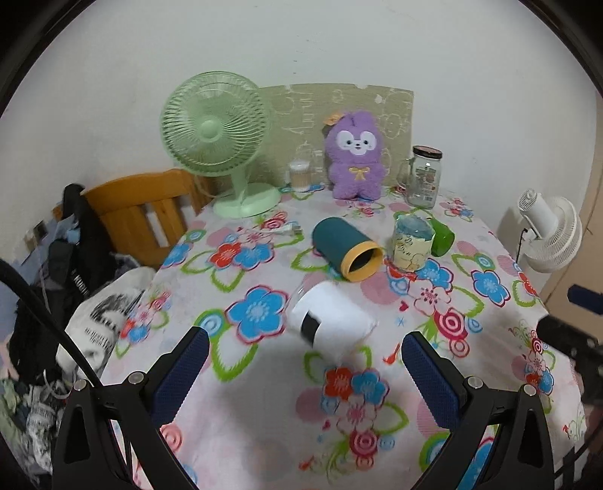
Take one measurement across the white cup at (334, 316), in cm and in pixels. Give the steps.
Physical size ~ 6.0 cm
Opposite edges: (310, 344), (350, 298)
Size in pixels = sqrt((350 - 310)**2 + (344 - 298)**2) = 61 px
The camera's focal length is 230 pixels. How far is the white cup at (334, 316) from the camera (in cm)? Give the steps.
Depth = focal length * physical size / size in pixels = 230 * 6.0 / 61 = 22.6 cm
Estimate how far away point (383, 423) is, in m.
0.176
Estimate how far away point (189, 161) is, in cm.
38.3
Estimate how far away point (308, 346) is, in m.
0.255
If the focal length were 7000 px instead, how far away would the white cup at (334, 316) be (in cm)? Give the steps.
Depth = focal length * physical size / size in pixels = 7000 * 6.0 / 61 = 688.5 cm
